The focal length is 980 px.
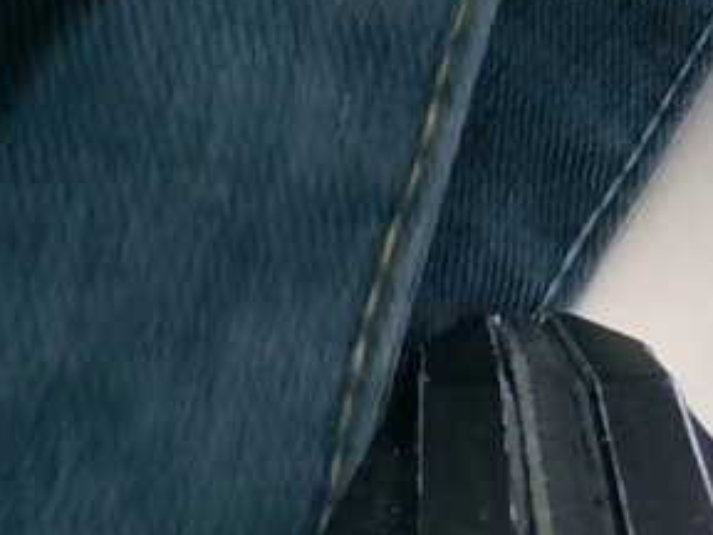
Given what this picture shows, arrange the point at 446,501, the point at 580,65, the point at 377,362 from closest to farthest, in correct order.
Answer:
the point at 446,501, the point at 377,362, the point at 580,65

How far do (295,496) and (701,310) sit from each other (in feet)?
0.187

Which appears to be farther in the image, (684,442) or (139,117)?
(139,117)

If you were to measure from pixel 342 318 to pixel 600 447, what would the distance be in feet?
0.089

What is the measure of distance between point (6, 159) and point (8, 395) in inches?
0.80

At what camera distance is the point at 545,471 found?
6.4 cm

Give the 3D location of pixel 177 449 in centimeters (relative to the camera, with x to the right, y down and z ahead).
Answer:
(-1.5, 1.5, 8.3)

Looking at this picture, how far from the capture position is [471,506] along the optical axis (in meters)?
0.061

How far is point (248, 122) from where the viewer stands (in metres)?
0.087

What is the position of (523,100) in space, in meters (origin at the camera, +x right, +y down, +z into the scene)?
(0.017, -0.017, 0.101)

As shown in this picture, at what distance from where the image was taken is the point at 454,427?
0.068m

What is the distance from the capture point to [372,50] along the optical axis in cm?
8.8

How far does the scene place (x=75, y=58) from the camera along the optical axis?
0.089 meters

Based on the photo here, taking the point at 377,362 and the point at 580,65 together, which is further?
the point at 580,65

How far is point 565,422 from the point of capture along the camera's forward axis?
2.68 inches

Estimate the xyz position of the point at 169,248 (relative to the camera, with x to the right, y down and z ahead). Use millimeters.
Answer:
(-16, -2, 86)

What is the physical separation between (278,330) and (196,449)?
0.012 meters

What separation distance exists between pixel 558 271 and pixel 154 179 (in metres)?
0.040

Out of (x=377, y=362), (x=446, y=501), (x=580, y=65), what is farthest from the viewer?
(x=580, y=65)

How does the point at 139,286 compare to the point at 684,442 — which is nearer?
the point at 684,442

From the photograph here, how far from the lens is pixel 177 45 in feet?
0.290

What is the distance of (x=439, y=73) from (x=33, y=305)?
0.131 ft

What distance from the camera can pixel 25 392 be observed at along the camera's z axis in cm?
8.4
